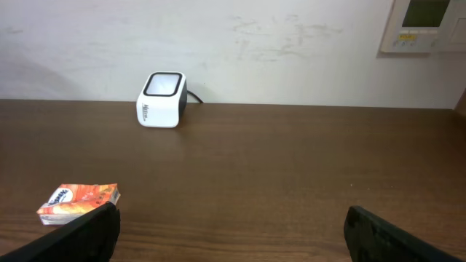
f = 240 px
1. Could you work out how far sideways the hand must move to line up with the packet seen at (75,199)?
19.4 cm to the left
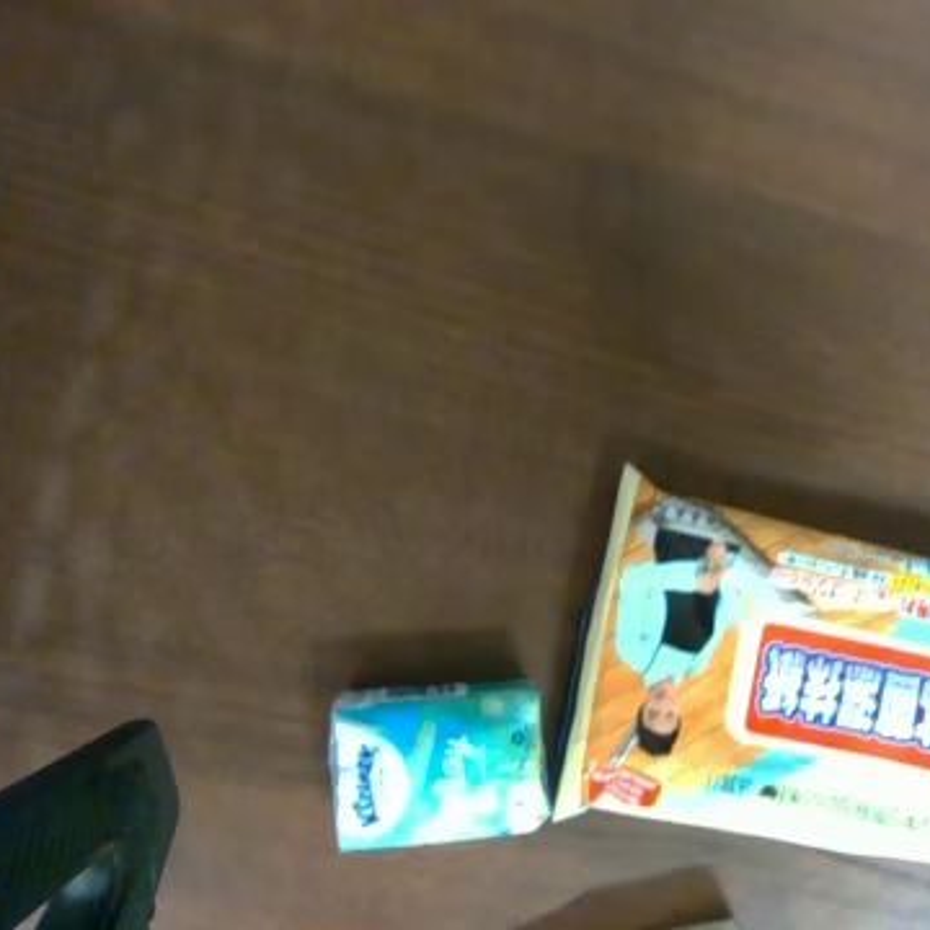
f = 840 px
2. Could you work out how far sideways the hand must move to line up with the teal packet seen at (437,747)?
5.4 cm to the left
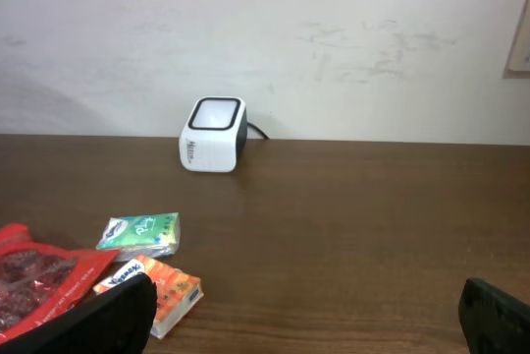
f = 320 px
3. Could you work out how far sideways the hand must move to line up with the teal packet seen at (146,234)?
16.9 cm to the left
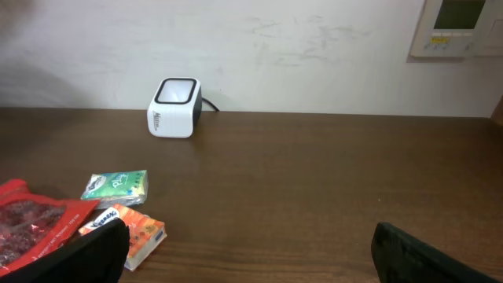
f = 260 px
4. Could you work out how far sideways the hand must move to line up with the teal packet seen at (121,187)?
17.0 cm to the left
